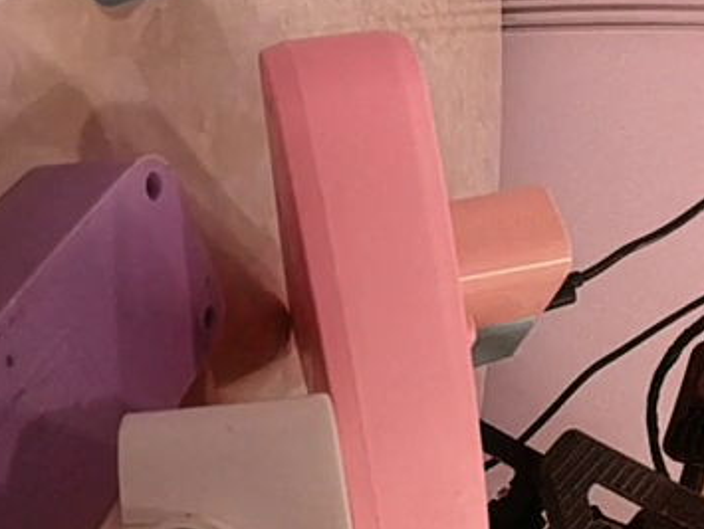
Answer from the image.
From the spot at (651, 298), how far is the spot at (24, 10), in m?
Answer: 0.680 m
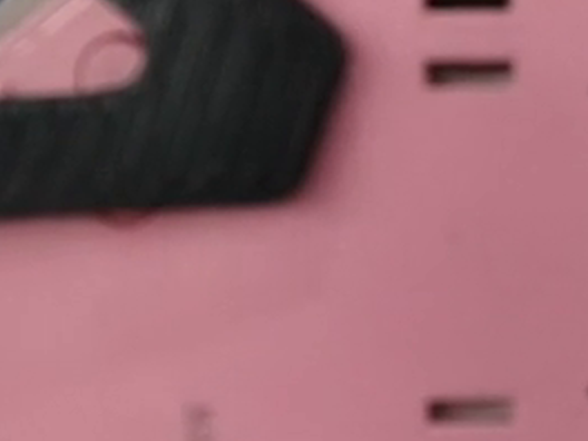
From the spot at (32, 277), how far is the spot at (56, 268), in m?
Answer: 0.002 m
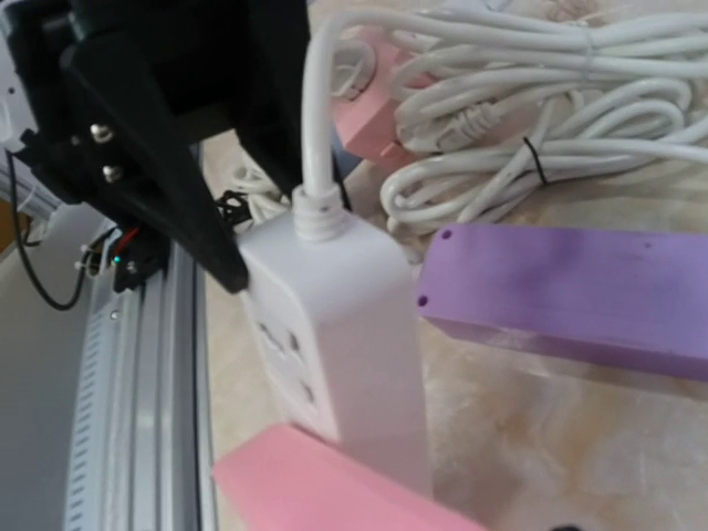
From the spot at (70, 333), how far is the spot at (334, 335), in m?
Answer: 0.501 m
